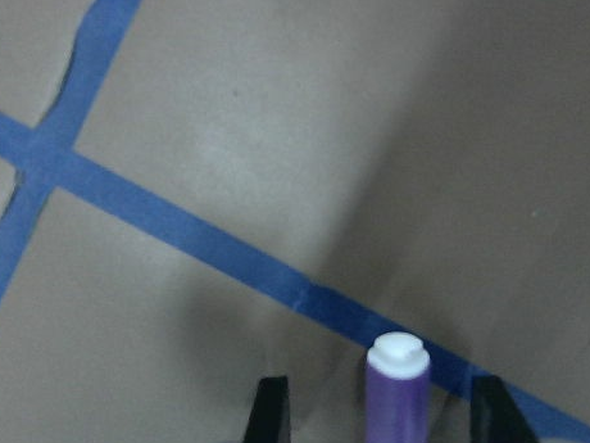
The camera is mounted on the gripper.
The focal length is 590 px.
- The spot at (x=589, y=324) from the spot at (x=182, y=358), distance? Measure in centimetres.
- The distance separating the spot at (x=589, y=324) and the spot at (x=182, y=358) is roughly 10.6 centimeters.
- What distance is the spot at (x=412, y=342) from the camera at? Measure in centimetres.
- The estimated depth of the spot at (x=412, y=342) from the camera is 14.8 centimeters.
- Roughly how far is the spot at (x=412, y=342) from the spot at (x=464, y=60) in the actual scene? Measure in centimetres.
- A string stretched from the spot at (x=412, y=342) to the spot at (x=464, y=60) would measure 6.9 centimeters.
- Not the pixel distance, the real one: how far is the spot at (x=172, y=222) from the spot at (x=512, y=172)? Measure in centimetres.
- A straight line from the spot at (x=172, y=222) to the spot at (x=512, y=172) would be 8.4 centimeters long.
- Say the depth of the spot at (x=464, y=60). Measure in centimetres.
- The distance between the lens and the spot at (x=464, y=60) is 13.4 centimeters.
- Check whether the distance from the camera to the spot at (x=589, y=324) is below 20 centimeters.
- Yes
